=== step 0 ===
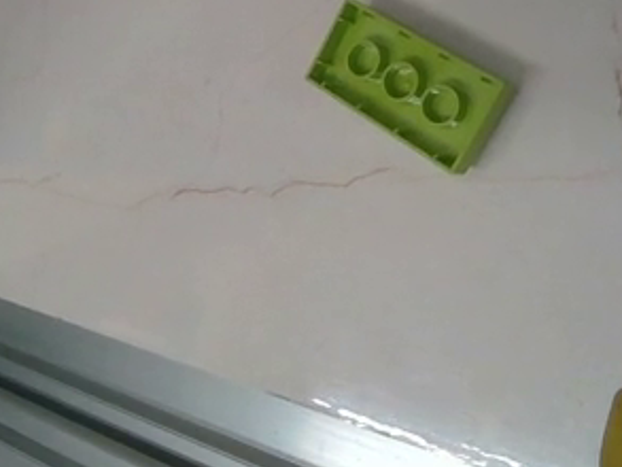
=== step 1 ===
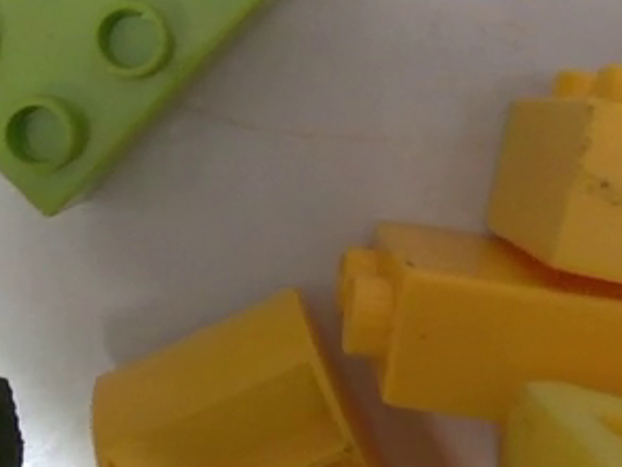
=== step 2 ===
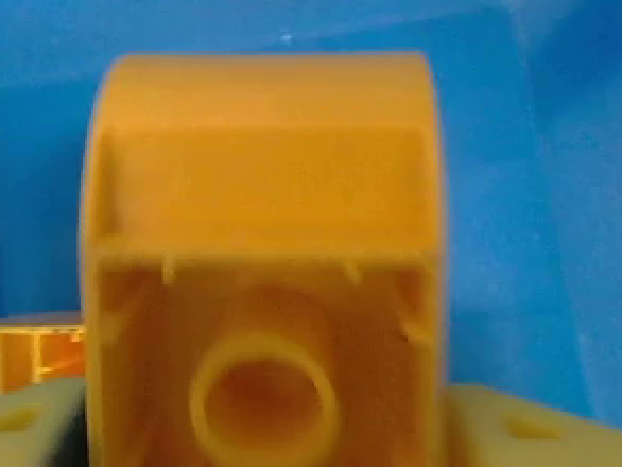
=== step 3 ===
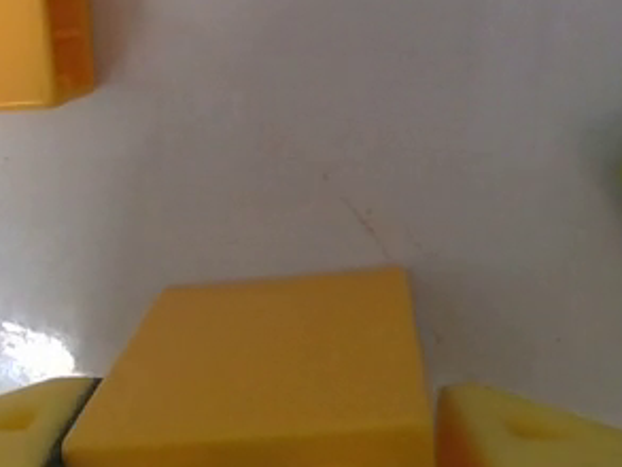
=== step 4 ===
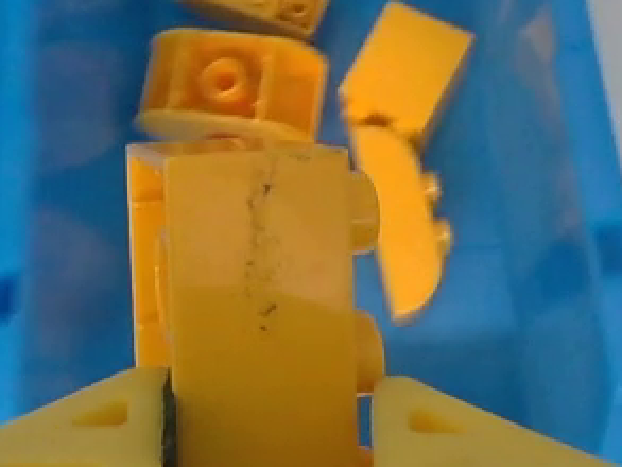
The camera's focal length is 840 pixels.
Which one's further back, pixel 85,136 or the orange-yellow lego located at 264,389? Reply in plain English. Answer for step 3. Depth comparison of pixel 85,136 and the orange-yellow lego located at 264,389: the farther is pixel 85,136.
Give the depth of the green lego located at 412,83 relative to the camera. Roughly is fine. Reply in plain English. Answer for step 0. The camera is separated from the green lego located at 412,83 by 27cm.
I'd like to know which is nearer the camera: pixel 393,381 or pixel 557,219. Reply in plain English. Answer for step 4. Between pixel 557,219 and pixel 393,381, the nearer to the camera turns out to be pixel 393,381.
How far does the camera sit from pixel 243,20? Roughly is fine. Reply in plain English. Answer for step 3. Measured from the camera, pixel 243,20 is 10cm away.
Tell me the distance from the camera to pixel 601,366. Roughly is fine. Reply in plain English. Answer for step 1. Pixel 601,366 has a depth from the camera of 10cm.
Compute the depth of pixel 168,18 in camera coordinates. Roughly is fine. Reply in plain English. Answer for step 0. Pixel 168,18 appears at a camera distance of 33cm.
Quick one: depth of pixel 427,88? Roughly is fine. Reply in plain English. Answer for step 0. From where the picture was taken, pixel 427,88 is about 26cm away.
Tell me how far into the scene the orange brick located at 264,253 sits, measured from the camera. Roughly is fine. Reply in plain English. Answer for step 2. The distance between the lens and the orange brick located at 264,253 is 8cm.
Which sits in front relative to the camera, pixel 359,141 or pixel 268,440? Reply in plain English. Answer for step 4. Weighing pixel 359,141 against pixel 268,440 for camera distance, the nearer is pixel 268,440.
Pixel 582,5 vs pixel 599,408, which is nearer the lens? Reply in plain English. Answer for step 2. Of pixel 582,5 and pixel 599,408, the camera is closer to pixel 582,5.
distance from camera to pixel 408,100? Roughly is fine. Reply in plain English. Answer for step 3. Pixel 408,100 sits 10cm from the camera.
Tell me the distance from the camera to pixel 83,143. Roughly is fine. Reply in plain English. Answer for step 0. In camera coordinates, pixel 83,143 has a depth of 36cm.
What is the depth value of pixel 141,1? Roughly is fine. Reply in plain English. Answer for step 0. The depth of pixel 141,1 is 34cm.
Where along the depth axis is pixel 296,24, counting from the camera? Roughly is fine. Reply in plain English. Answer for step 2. The camera sees pixel 296,24 at a depth of 17cm.
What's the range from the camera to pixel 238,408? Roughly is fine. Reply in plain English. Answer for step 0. As far as I can tell, pixel 238,408 is 32cm from the camera.
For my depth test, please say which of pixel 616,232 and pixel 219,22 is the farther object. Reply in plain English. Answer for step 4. Out of pixel 616,232 and pixel 219,22, the one further from the camera is pixel 219,22.
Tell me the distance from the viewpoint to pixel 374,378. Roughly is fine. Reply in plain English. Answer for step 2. Along the camera's viewing axis, pixel 374,378 is 9cm out.
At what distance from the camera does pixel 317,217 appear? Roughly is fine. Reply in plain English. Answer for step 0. Relative to the camera, pixel 317,217 sits at a depth of 30cm.
